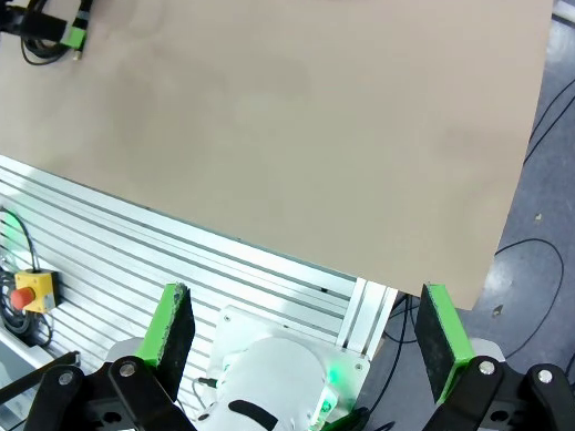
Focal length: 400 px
The distance from the camera to pixel (192, 92) is 42.7 cm.
The distance from the camera to pixel (146, 289) is 65.2 cm.
The distance between the lens and pixel (501, 39) is 33.5 cm.
The Euclidean distance from pixel (501, 39) to pixel (416, 246) measures 23.1 cm.
